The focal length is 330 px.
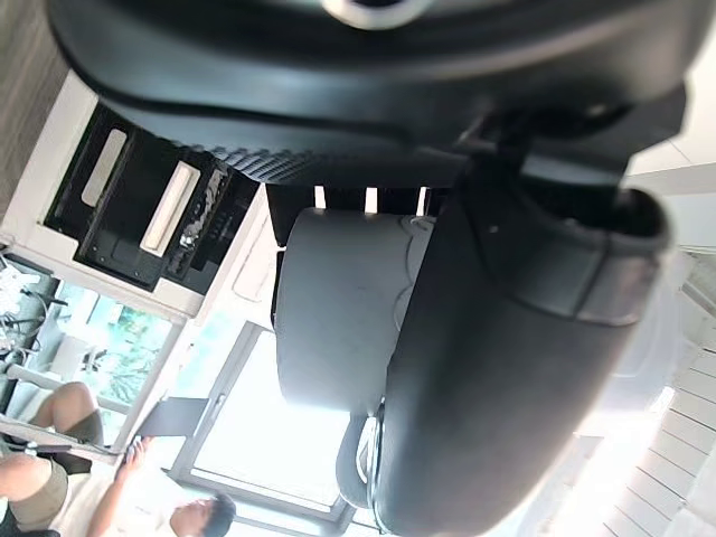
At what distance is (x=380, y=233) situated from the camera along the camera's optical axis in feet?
0.312

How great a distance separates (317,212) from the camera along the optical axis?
0.104 meters

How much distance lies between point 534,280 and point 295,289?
60 millimetres

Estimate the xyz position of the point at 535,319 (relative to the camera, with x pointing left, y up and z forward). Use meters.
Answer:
(-0.023, -0.005, 0.049)

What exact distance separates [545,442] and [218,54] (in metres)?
0.078

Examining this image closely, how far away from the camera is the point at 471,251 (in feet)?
0.169

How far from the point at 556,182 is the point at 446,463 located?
0.180 ft

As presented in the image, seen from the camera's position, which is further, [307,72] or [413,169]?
[413,169]

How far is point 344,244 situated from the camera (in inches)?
3.68

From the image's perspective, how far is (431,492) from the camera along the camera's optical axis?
0.072 m

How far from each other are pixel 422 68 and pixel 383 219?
58 millimetres

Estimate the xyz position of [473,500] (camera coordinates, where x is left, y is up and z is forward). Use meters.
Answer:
(-0.021, -0.045, 0.071)

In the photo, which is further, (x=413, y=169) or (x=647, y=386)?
(x=647, y=386)

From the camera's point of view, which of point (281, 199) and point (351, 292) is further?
point (281, 199)

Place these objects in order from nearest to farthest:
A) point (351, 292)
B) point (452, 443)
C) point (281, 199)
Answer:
point (452, 443)
point (351, 292)
point (281, 199)

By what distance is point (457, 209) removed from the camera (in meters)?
0.053

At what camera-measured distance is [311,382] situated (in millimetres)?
89

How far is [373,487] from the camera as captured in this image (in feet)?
0.285

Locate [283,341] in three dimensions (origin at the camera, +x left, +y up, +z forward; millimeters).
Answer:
(24, -15, 89)

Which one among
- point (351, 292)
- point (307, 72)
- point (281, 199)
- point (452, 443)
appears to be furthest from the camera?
point (281, 199)

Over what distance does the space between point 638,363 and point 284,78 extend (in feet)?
0.376

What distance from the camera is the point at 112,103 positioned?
2.00 inches
